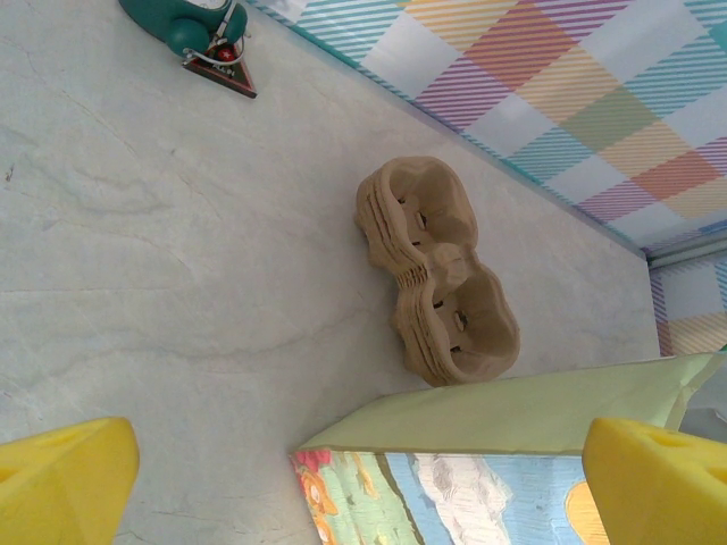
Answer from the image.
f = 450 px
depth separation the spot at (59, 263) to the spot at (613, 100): 24.4 cm
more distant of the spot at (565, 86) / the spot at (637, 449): The spot at (565, 86)
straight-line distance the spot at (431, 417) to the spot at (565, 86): 45.7 cm
